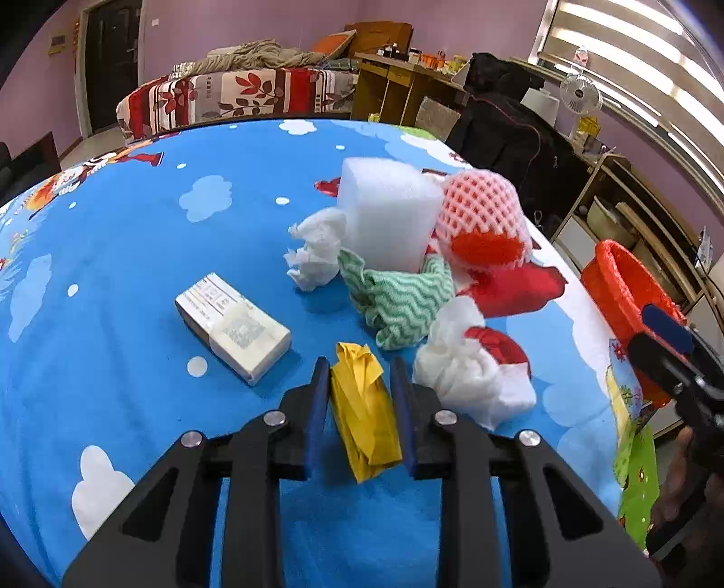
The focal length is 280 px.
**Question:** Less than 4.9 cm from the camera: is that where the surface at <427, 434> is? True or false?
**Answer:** False

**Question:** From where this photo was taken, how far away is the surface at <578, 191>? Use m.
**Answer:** ~0.644 m

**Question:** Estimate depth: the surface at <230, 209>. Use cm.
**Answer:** ~21.6 cm

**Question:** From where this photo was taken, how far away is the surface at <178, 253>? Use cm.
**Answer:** ~17.6 cm

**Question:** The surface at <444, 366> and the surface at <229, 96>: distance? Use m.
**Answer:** ~2.211 m

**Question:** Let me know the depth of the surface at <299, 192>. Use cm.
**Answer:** ~24.9 cm

